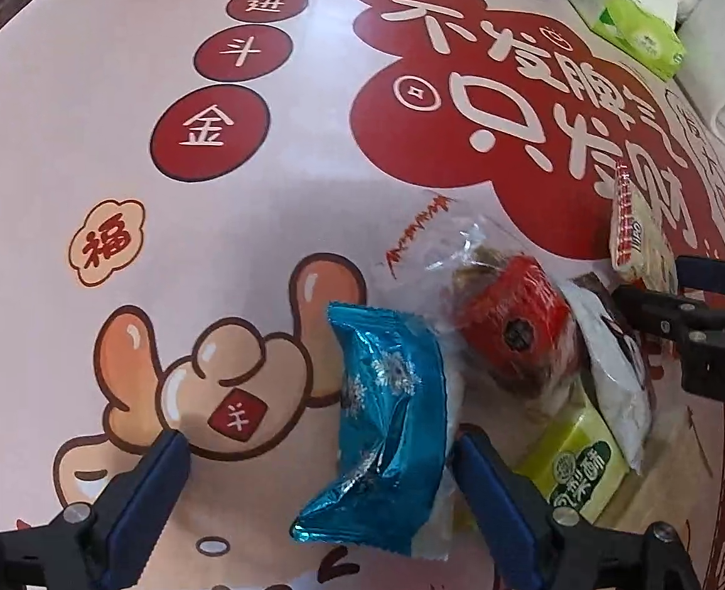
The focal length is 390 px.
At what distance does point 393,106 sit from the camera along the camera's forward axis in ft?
0.577

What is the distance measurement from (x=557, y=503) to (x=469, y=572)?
1.57 inches

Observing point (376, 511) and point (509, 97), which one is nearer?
point (376, 511)

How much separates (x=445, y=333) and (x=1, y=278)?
182mm

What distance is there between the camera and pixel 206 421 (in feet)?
0.368

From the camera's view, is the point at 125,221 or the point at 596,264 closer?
the point at 125,221

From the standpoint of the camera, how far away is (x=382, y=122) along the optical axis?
0.558 feet

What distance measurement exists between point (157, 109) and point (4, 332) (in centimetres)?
12.5

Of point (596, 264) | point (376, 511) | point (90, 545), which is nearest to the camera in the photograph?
point (90, 545)

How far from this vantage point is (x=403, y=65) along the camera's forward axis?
0.191 m

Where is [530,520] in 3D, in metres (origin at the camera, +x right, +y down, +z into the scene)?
(0.038, 0.047, 0.068)

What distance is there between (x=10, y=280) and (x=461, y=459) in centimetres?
18.7

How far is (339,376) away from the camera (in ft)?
0.411

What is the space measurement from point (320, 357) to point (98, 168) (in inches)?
5.18

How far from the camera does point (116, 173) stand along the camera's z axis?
0.139 m

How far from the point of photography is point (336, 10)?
20.8 cm

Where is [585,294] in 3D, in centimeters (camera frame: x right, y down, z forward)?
(8.7, -0.2, 13.2)

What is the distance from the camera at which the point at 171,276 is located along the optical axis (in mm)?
127

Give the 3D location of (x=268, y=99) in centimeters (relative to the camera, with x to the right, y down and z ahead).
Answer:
(-4.2, -9.5, 16.5)

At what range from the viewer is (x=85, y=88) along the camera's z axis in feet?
0.512

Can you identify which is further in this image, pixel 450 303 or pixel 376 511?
pixel 450 303

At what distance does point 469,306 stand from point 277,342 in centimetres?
6.3

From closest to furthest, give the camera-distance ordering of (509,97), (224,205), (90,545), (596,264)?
(90,545)
(224,205)
(596,264)
(509,97)
